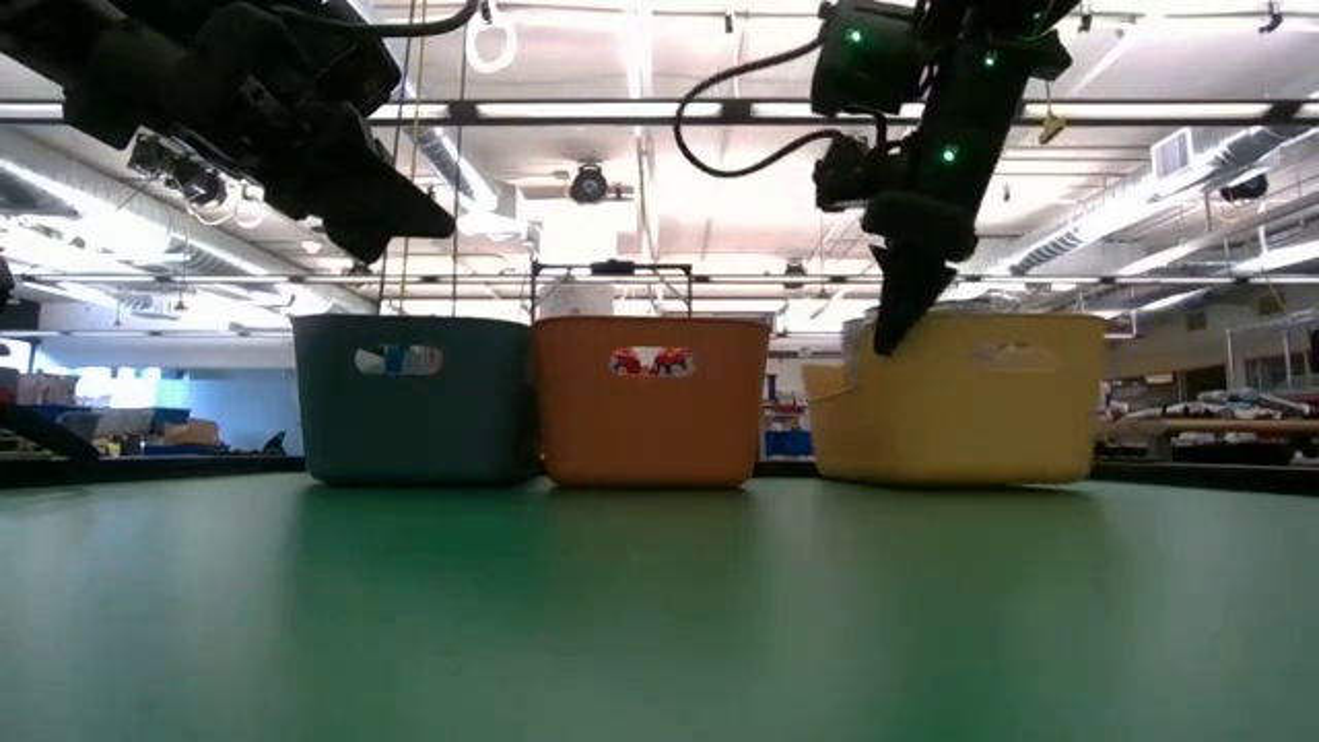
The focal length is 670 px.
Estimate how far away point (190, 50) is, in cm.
28.3
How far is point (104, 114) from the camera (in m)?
0.374
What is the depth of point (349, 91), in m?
0.389
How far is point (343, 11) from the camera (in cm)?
36.4
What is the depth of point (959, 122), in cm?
42.0
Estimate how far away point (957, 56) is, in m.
0.420
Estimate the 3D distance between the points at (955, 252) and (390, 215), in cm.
30.7
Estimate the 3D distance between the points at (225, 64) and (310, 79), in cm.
7.7
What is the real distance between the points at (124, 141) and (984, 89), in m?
0.513
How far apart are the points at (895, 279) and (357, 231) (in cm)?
34.1
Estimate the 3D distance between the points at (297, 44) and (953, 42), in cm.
37.5
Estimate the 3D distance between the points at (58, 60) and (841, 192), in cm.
46.5
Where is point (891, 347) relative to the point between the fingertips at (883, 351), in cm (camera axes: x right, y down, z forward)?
0.3, -0.3, -0.8
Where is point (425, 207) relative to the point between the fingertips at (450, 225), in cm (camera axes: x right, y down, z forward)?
-1.1, -0.9, -0.7
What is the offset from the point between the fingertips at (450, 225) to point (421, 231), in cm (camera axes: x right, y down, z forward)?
-1.7, 0.3, 0.3
